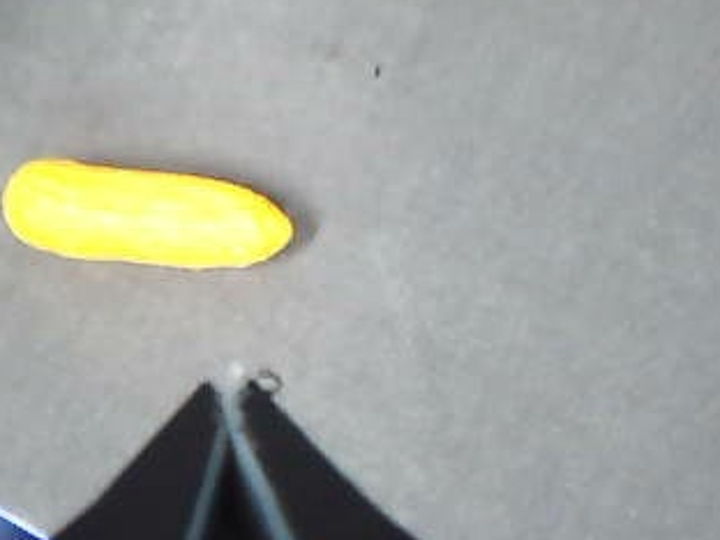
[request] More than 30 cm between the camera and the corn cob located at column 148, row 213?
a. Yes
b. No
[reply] a
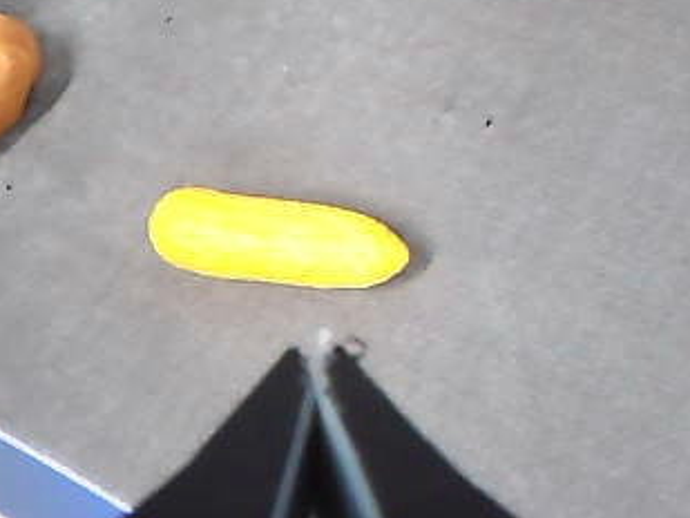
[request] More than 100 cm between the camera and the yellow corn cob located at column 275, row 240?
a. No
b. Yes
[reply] a
